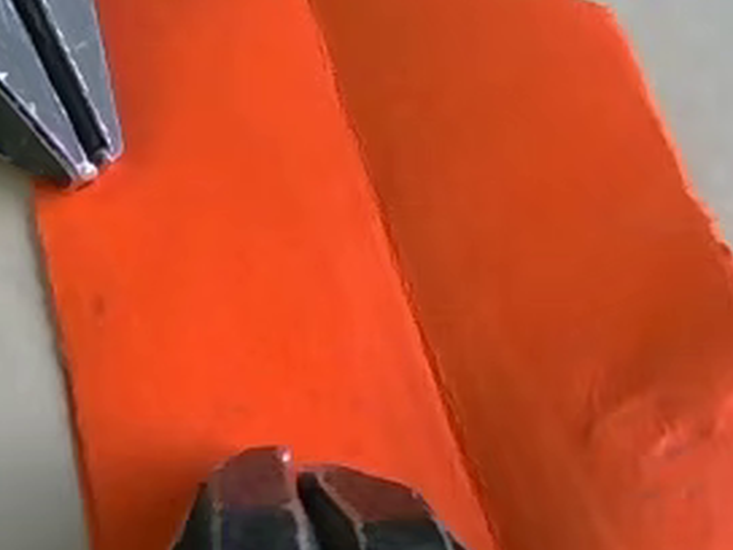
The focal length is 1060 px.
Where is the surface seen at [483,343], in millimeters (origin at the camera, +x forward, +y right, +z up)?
(121, 13, -8)

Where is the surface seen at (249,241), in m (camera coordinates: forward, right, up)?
(0.125, -0.014, 0.004)

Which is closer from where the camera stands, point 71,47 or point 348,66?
point 71,47

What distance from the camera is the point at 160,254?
123 mm

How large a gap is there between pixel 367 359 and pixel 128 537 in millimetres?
33

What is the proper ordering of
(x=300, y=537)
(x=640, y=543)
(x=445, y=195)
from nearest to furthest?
(x=300, y=537) < (x=640, y=543) < (x=445, y=195)

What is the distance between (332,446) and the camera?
11.2 cm

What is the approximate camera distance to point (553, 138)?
0.451ft

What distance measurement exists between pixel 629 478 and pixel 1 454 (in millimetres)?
66

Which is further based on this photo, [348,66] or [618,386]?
[348,66]

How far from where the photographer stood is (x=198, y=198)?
0.417ft

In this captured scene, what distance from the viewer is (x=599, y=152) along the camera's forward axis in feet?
0.45

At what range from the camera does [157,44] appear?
0.14 metres

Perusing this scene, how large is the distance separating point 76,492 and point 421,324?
43mm

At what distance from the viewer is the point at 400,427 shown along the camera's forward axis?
0.376ft

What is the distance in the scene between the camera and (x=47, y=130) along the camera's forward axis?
0.11 metres

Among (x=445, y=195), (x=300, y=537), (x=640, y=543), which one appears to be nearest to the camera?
(x=300, y=537)

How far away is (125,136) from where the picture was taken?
0.13 m

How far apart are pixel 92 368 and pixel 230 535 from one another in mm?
46

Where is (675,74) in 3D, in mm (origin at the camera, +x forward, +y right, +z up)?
(148, 40, 26)

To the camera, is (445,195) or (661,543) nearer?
(661,543)

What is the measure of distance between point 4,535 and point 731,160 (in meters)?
0.10
